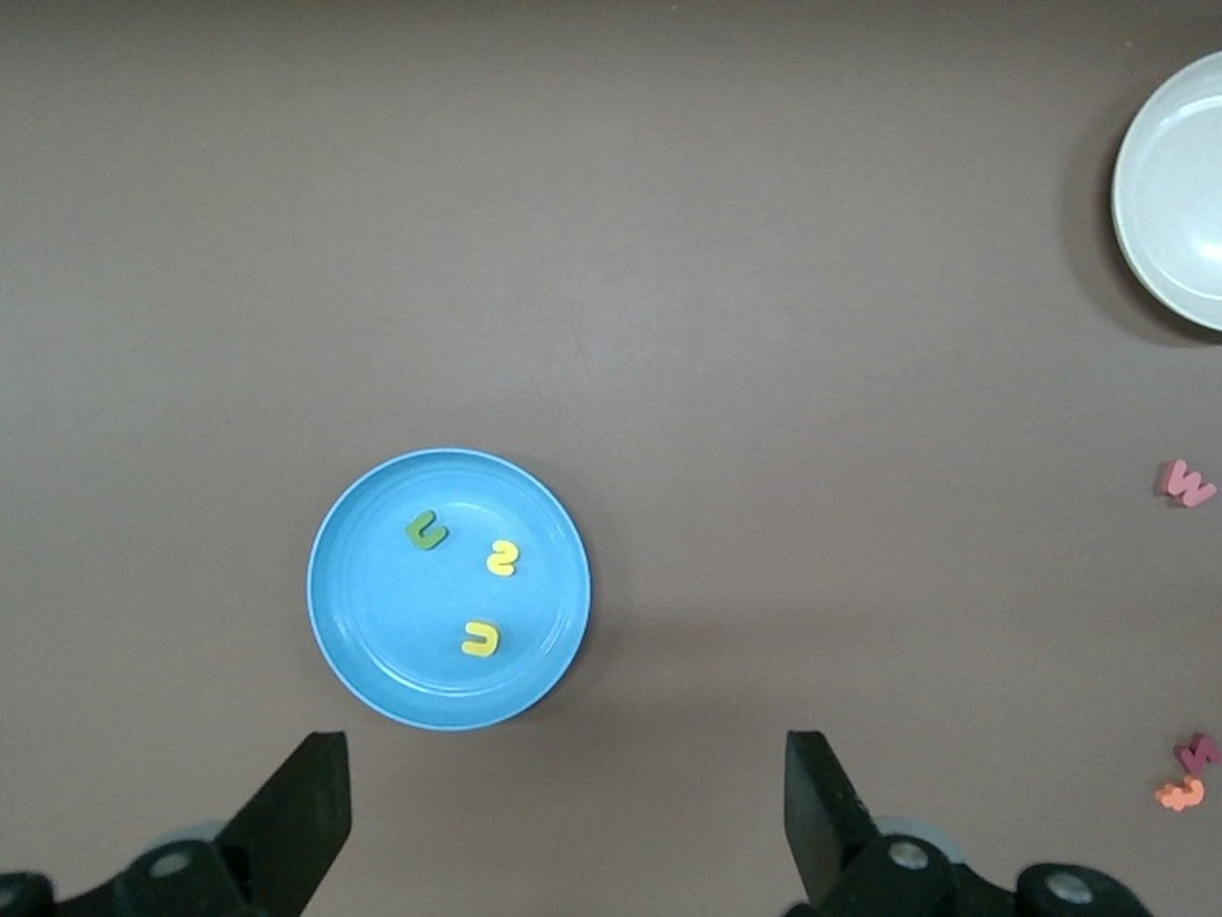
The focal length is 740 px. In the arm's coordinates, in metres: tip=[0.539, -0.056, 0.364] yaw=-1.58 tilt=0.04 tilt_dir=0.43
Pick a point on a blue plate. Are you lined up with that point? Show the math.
Blue plate: pixel (361, 650)
Going straight down, the gripper lands at: (613, 527)
Gap right in the image ≈ -0.182 m
Gap up in the image ≈ -0.084 m
Image right, in the arm's axes = (cos(yaw), sin(yaw)) = (cos(-1.58), sin(-1.58)) = (-0.009, -1.000)
Image up, in the arm's axes = (-sin(yaw), cos(yaw)) = (1.000, -0.009)
Move = gap right × image right + gap up × image up = -0.182 × (-0.009, -1.000) + (-0.084) × (1.000, -0.009) = (-0.082, 0.183) m
Target = tip + move = (0.539, -0.056) + (-0.082, 0.183) = (0.457, 0.127) m
Length of the move = √((-0.082)² + 0.183²) = 0.201 m
Lined up (within 0.02 m)? 0.201 ≥ 0.02, so no
